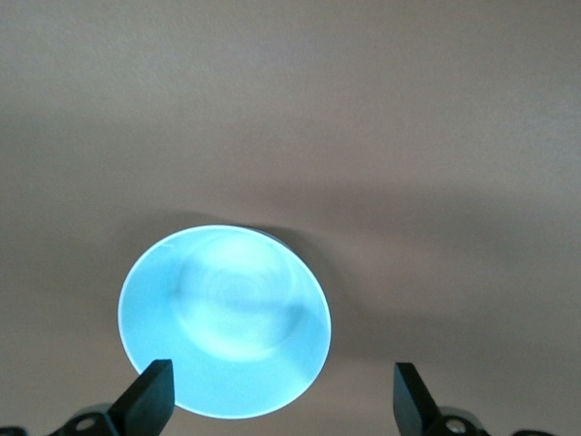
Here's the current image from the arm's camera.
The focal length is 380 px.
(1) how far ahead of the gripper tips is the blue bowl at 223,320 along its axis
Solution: around 8.7 centimeters
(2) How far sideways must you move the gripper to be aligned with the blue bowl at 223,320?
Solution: 4.8 centimeters left
